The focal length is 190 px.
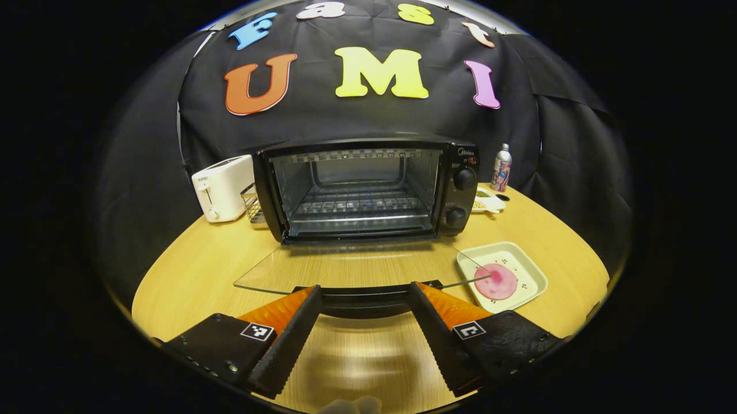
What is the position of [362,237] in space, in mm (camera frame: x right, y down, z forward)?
(-9, 54, 325)

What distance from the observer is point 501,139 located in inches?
26.03

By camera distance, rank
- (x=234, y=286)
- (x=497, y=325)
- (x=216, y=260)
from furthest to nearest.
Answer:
(x=216, y=260) → (x=234, y=286) → (x=497, y=325)

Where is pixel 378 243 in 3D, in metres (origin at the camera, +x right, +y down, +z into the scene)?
(0.020, 0.071, 0.345)

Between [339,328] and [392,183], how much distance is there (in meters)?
0.409

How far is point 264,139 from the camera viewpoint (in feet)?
1.867

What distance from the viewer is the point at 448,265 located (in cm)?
28.0

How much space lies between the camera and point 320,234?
0.318 meters

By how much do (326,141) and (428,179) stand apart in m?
0.192

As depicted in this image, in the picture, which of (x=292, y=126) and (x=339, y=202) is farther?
(x=292, y=126)

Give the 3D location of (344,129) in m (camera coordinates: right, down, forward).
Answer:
(-0.082, -0.338, 0.605)

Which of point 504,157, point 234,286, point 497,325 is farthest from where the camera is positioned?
point 504,157

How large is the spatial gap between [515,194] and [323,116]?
31.20 inches

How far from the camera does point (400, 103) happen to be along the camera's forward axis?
579 millimetres

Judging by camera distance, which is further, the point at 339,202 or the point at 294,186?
the point at 339,202

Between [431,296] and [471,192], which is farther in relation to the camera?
[471,192]

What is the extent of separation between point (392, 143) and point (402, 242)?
0.208 metres

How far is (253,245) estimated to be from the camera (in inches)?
13.08

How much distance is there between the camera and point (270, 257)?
0.306m

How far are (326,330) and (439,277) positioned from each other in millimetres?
190

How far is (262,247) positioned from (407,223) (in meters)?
0.298

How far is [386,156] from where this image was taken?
0.821 ft

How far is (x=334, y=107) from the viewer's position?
562mm
